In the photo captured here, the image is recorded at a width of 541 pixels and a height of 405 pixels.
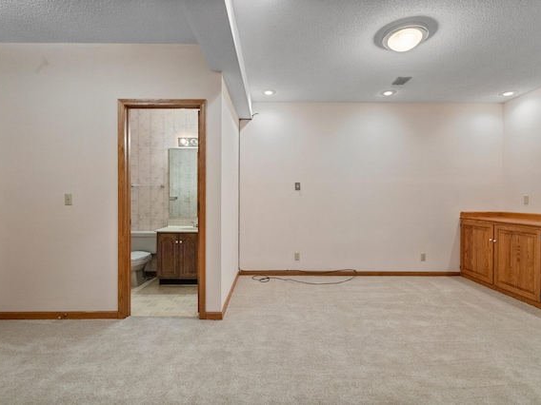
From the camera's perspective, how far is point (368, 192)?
4190 millimetres

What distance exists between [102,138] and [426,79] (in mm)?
3523

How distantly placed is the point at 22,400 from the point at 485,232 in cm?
462

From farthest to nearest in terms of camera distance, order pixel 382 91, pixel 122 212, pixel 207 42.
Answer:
pixel 382 91, pixel 122 212, pixel 207 42

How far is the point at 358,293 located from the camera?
3374 millimetres

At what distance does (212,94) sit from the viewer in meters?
2.68

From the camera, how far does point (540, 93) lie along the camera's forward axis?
3.53 meters

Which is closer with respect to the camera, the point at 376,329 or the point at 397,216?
the point at 376,329

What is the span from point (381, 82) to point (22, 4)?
339cm

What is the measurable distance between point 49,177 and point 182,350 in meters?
2.00

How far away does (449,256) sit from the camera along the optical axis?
4.14 metres

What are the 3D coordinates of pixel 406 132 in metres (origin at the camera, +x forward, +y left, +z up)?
(4.18, -1.99, 1.03)

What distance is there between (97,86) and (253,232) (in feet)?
8.33

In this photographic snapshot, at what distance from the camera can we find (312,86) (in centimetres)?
357

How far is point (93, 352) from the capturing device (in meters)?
2.10

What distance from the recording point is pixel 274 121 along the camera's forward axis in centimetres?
421

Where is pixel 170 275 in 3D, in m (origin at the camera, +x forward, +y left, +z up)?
(3.81, 1.32, -0.96)

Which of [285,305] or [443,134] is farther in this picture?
[443,134]

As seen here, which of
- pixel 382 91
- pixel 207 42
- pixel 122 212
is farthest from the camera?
pixel 382 91

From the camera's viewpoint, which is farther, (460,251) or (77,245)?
(460,251)

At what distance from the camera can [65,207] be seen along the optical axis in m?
2.70

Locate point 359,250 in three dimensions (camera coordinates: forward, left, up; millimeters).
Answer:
(4189, -1306, -703)

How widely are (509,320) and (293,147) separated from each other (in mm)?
3088
